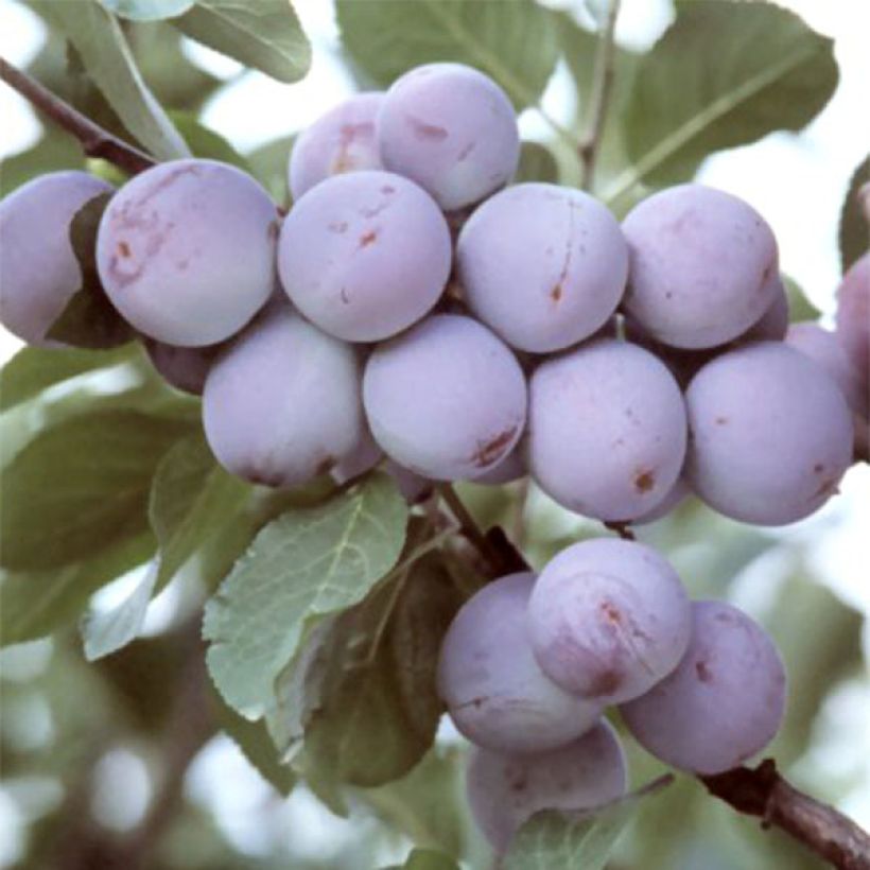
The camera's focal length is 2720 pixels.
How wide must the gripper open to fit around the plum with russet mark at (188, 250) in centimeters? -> 3.1 cm.
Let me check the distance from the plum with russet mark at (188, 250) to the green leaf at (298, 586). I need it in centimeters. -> 6.2 cm.
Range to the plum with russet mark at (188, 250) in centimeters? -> 46.7 cm.
